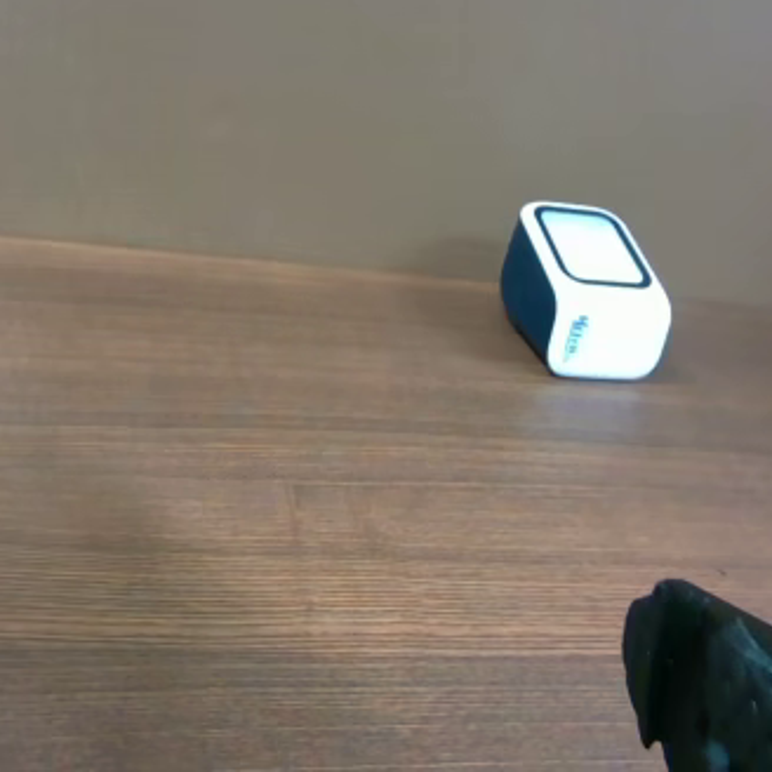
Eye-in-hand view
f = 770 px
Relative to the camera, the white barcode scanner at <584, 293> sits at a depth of 512 mm.
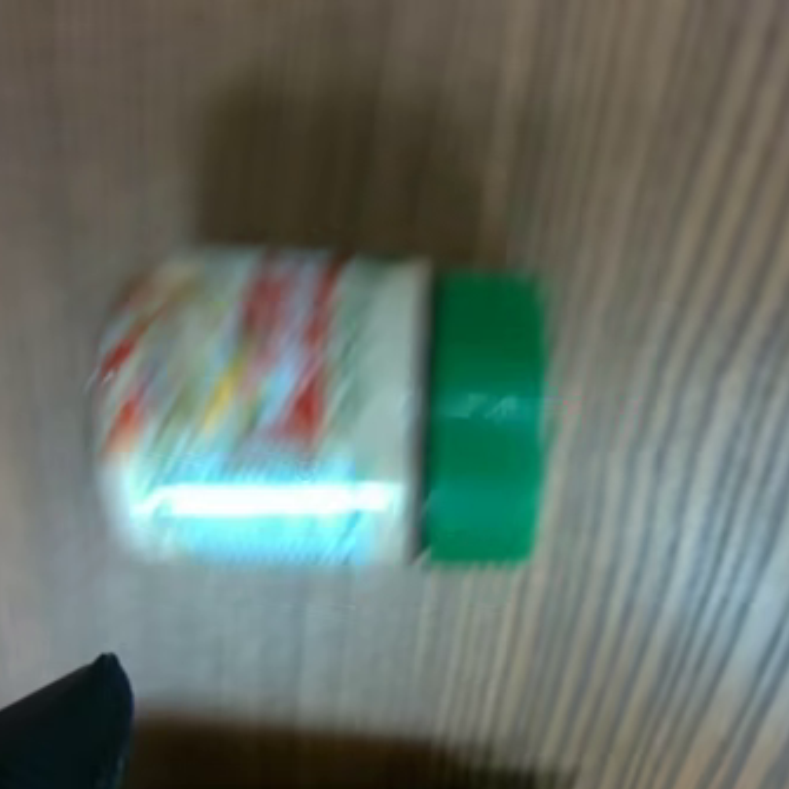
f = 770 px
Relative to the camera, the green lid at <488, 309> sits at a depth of 162 mm.
